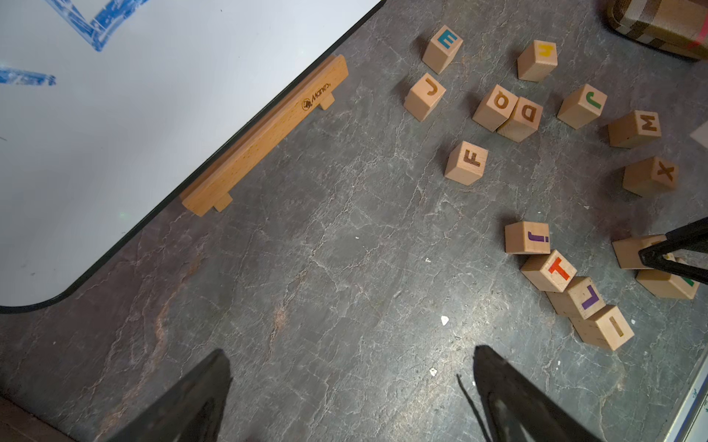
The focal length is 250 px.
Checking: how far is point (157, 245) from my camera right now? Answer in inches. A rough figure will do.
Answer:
around 10 in
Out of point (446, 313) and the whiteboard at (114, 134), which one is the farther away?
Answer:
point (446, 313)
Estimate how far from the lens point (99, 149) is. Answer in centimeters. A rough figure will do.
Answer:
around 16 cm
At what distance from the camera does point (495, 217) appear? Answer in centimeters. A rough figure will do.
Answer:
around 28 cm
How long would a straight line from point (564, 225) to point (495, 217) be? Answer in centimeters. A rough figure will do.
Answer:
around 8 cm
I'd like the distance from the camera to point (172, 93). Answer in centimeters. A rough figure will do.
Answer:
around 17 cm
